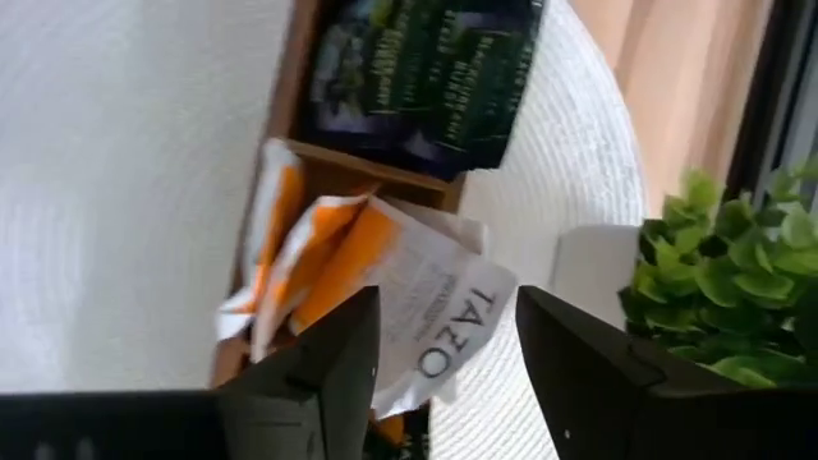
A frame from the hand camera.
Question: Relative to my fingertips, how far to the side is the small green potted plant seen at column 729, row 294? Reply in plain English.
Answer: 8.1 cm to the right to line up with the small green potted plant seen at column 729, row 294.

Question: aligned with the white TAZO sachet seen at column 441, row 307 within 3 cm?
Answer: yes

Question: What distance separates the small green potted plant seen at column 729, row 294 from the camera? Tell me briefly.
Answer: 12.1 cm, roughly.

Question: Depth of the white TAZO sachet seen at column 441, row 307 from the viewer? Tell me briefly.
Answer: The depth is 13.7 cm.

